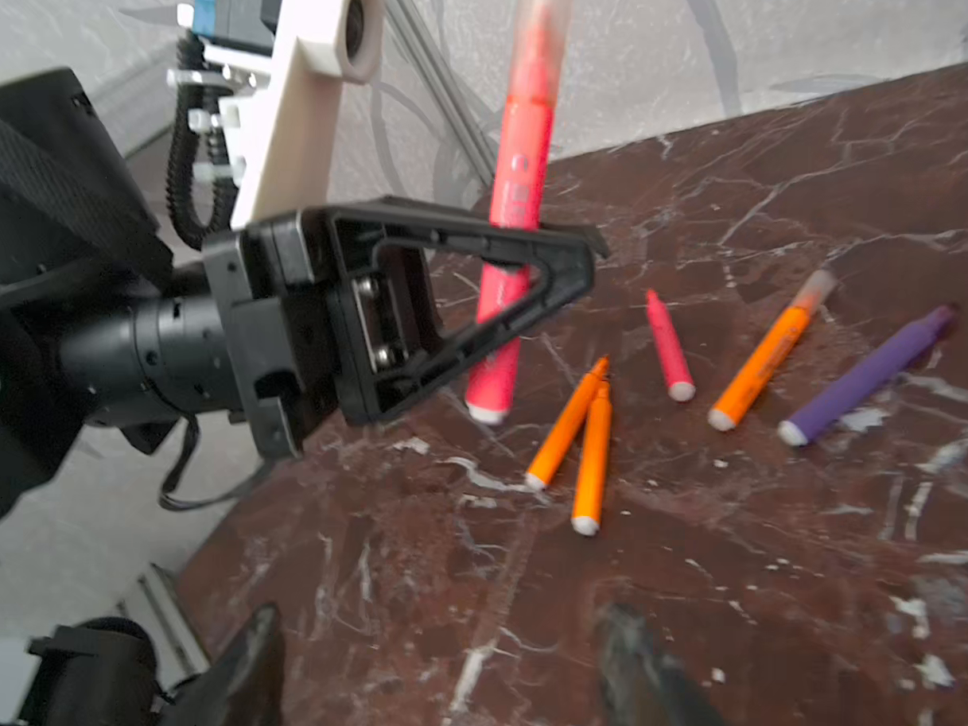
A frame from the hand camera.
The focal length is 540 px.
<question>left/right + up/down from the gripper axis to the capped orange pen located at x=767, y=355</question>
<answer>Right: 22.1 centimeters, then down: 9.0 centimeters.</answer>
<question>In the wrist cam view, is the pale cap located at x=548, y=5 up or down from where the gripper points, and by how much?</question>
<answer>Up: 9.4 centimeters.</answer>
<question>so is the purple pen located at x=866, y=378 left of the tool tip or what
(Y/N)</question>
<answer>N.</answer>
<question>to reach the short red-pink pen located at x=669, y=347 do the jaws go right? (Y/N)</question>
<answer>Y.</answer>
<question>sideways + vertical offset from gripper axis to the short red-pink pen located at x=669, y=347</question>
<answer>Right: 18.0 centimeters, then down: 11.1 centimeters.</answer>
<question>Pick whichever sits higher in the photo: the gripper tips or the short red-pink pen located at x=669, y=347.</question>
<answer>The short red-pink pen located at x=669, y=347.</answer>
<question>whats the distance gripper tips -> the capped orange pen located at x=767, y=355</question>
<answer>Approximately 34.0 centimeters.</answer>
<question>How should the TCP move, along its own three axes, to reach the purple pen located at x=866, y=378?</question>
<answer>Right: 25.1 centimeters, then down: 7.9 centimeters, then forward: 19.8 centimeters.</answer>
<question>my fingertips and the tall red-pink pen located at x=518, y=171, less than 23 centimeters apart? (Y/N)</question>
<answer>Y.</answer>
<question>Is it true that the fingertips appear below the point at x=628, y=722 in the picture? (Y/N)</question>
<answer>N.</answer>
